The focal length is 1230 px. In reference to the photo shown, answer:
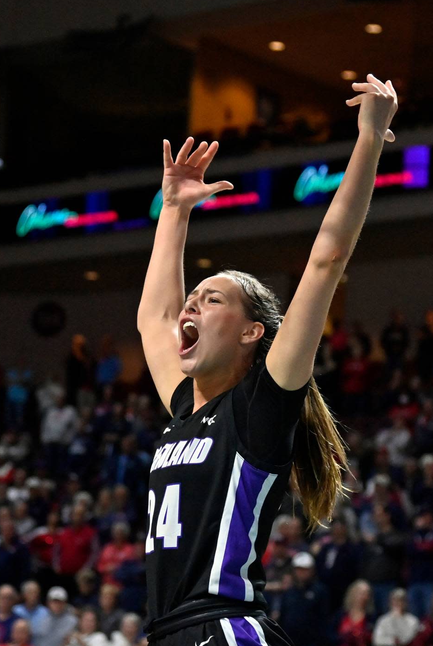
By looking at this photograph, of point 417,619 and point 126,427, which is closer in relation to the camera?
point 417,619

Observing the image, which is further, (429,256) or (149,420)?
(429,256)

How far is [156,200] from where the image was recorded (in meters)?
23.5

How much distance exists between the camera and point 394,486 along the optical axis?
1481 centimetres

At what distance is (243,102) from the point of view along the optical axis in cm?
2558

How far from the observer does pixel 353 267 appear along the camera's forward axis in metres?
24.6

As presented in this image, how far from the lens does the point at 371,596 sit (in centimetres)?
1226

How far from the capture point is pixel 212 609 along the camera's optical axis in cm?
331

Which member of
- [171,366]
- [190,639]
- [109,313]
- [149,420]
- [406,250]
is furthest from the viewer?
[109,313]

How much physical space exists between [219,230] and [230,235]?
0.83 feet

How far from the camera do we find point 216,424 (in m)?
3.48

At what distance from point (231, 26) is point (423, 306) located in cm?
661

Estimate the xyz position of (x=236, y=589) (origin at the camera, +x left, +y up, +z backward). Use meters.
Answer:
(-0.05, -0.71, -3.32)

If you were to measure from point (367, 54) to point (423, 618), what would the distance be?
15780 millimetres

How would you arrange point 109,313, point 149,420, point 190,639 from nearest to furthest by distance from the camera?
point 190,639 → point 149,420 → point 109,313

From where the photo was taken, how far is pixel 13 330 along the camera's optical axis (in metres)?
28.6

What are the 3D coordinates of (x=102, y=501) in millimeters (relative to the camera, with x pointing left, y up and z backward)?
(1531, -2395, -16594)

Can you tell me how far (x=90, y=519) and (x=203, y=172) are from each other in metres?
12.6

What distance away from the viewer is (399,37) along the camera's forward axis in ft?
80.2

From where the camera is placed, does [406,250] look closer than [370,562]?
No

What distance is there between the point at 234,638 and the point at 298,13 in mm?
21114

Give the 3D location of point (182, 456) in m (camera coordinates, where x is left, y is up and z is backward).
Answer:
(0.10, -0.38, -3.47)

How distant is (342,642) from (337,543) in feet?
4.71
